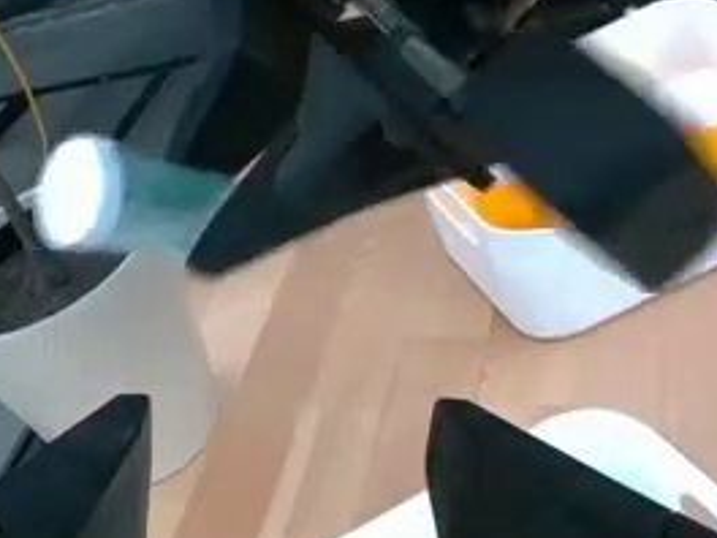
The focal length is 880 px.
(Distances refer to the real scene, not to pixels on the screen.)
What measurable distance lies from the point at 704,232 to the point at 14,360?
1.027 feet

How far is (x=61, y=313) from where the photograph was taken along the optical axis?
37.9 cm

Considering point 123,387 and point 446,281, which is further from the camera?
point 446,281

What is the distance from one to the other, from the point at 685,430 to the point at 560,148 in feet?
0.995

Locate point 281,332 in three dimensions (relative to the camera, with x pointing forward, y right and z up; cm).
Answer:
(55.0, -5.0, -4.0)

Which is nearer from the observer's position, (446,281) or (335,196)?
(335,196)

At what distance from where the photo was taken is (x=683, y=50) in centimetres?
55.1

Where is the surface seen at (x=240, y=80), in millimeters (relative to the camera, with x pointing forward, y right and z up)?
(228, -31, 49)

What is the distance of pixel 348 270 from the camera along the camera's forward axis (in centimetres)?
57.7

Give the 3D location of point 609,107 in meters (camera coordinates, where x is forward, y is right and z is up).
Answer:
(0.155, 0.041, 0.027)

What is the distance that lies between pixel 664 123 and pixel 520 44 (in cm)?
3.1

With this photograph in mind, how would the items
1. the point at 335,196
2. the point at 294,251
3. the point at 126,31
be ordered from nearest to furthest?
the point at 335,196
the point at 294,251
the point at 126,31

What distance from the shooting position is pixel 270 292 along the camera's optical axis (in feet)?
1.907

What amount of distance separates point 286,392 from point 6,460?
151.5 cm

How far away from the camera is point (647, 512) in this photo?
0.080 m

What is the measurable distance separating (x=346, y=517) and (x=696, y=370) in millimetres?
181

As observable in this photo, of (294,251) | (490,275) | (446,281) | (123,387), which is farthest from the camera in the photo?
(294,251)

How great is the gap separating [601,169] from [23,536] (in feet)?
0.375

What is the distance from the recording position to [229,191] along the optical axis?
23.2 cm

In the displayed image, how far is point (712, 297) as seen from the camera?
18.94 inches

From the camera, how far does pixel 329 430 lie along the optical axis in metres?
0.478

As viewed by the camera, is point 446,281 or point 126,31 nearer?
point 446,281

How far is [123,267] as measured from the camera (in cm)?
39.4
